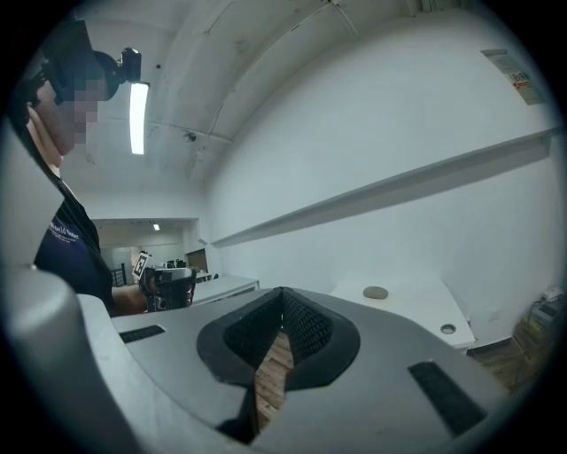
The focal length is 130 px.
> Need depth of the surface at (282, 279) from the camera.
About 1606 millimeters from the camera.
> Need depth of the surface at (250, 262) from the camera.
About 2091 millimeters from the camera.
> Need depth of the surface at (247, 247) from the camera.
About 2120 millimeters from the camera.
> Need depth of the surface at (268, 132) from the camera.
About 1441 millimeters from the camera.
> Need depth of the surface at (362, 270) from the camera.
About 971 millimeters from the camera.
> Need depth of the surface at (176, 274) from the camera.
About 241 millimeters from the camera.
